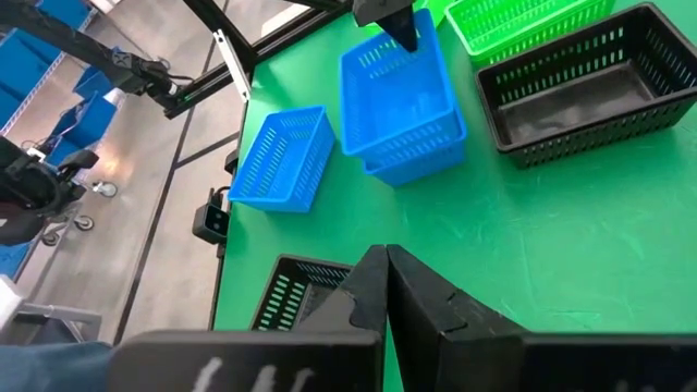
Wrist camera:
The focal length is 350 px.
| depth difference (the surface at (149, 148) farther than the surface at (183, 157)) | 0.450 m |
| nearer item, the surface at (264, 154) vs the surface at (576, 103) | the surface at (576, 103) |
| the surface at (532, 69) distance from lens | 0.355 m |
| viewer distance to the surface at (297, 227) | 0.470 m |
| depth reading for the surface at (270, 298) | 0.368 m |
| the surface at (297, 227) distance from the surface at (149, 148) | 3.354 m |
